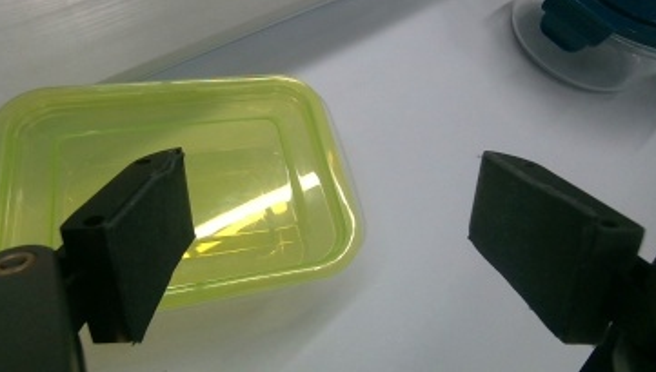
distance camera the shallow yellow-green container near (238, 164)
The shallow yellow-green container near (238, 164) has a depth from the camera of 190 millimeters.
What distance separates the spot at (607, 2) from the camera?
The spot at (607, 2) has a depth from the camera of 302 millimeters.
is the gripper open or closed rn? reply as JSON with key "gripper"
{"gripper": "open"}
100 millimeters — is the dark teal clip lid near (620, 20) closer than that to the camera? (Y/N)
N
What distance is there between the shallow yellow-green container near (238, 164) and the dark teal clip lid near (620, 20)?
The estimated distance from the dark teal clip lid near (620, 20) to the shallow yellow-green container near (238, 164) is 300 millimeters.
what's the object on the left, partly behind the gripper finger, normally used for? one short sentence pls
It's normally used for holding or storing things such as food.
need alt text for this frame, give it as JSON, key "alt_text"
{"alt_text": "Two black gripper fingers over a white surface, with a translucent yellow-green plastic container on the left and part of a clear container with a dark teal lid at the top right."}
